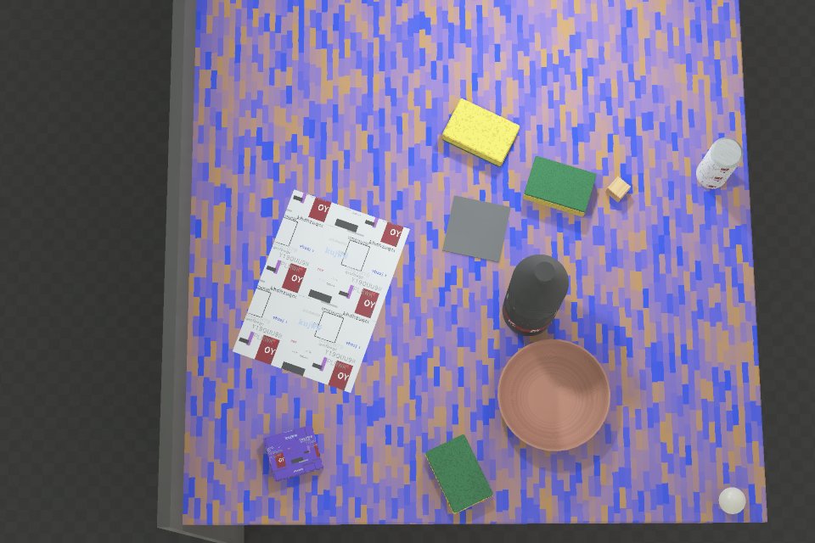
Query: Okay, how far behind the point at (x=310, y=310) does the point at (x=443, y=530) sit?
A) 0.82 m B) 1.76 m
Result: A
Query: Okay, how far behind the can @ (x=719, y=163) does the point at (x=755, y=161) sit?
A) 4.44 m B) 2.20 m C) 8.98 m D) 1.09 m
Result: D
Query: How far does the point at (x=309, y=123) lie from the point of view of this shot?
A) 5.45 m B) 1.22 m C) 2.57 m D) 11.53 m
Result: C
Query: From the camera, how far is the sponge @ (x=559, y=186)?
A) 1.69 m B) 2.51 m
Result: B
